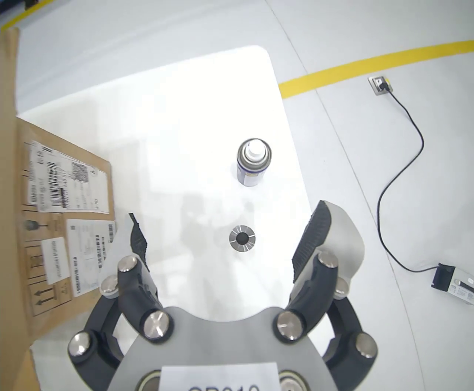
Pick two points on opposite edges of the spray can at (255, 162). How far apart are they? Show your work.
Real size ≈ 4.2 cm
Opposite edges: (236, 162), (270, 162)
Apparent size = 270 - 236 = 34 px
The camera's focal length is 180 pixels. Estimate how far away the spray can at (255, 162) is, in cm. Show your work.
Depth = focal length * real size / apparent size = 180 * 4.2 / 34 = 22.2 cm
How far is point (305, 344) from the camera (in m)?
0.05
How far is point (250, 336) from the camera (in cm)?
5.5
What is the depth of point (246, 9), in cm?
104.2
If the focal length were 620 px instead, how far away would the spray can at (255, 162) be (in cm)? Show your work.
Depth = focal length * real size / apparent size = 620 * 4.2 / 34 = 76.6 cm
